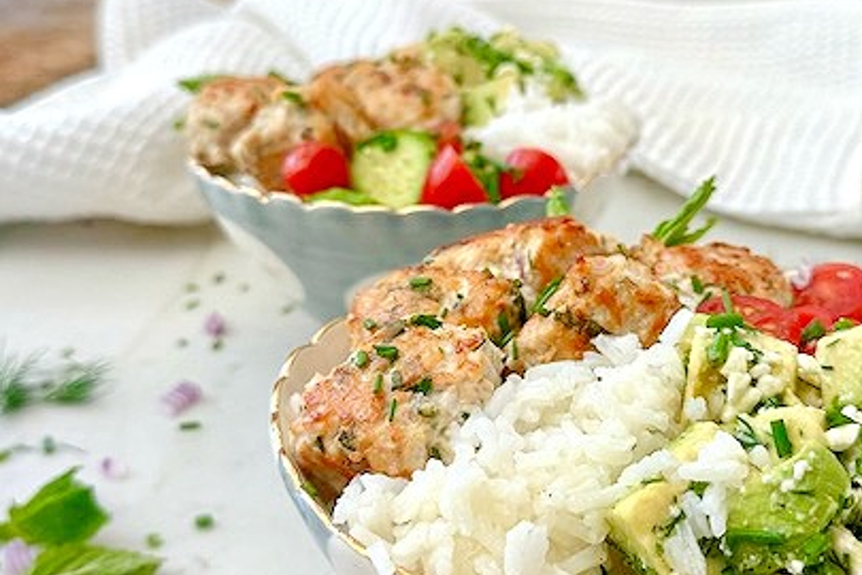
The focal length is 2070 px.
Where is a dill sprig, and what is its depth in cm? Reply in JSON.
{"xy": [43, 380], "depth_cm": 57.2}
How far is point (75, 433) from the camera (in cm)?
54.9
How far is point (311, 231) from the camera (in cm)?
54.7
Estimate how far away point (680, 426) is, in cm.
41.2
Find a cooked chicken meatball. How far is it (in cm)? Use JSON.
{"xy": [392, 403], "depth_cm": 41.5}
